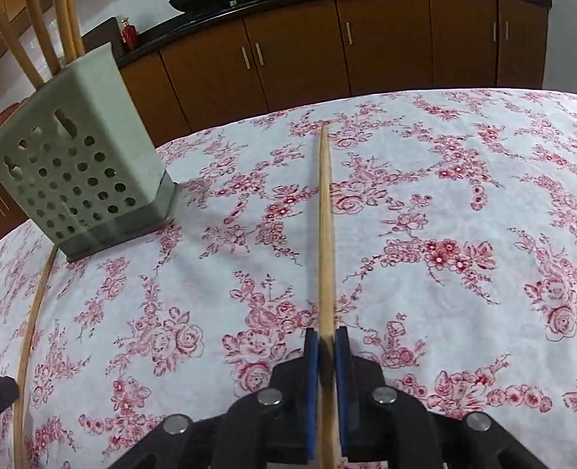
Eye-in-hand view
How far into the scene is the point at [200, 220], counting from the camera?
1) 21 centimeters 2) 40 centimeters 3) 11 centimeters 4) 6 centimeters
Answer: 1
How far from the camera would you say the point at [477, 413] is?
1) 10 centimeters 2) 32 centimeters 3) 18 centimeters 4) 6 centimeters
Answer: 4
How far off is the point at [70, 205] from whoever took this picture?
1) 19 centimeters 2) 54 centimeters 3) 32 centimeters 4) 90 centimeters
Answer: 1
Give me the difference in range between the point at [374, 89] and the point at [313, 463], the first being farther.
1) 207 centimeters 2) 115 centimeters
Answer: 2
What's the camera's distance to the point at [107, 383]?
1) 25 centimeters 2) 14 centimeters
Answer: 2
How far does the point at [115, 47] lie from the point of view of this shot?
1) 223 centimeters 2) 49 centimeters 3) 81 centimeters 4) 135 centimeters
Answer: 4
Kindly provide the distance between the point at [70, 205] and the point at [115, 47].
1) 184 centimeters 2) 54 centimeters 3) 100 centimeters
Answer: 1
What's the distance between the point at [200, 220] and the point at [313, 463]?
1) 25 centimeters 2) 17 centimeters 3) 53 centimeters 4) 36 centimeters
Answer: 2
